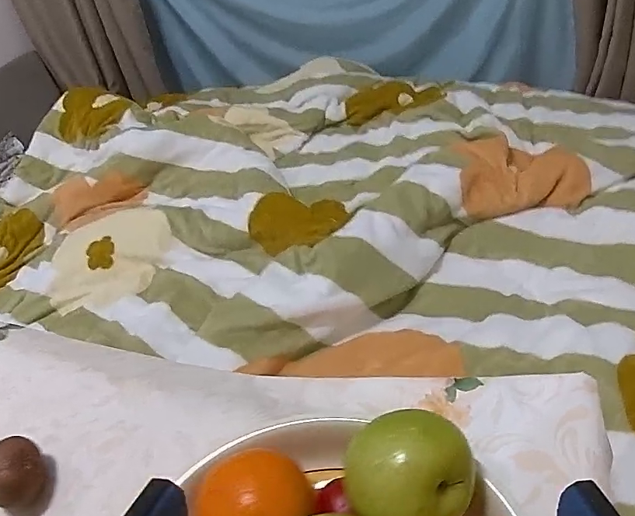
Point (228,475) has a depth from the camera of 19.0 cm.
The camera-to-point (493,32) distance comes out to 116.7 cm.
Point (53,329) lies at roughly 72.3 cm from the camera.
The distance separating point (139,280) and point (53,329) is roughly 18.0 cm.
